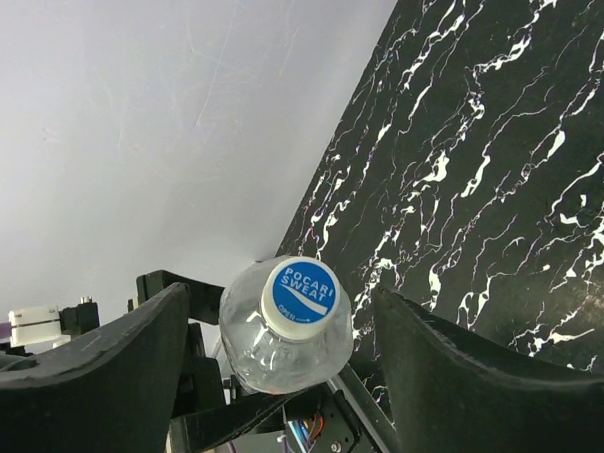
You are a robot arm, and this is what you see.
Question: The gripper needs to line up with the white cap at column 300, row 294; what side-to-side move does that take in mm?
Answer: 7 millimeters right

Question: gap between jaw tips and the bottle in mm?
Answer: 6 millimeters

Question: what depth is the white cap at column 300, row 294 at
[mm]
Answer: 151 millimeters

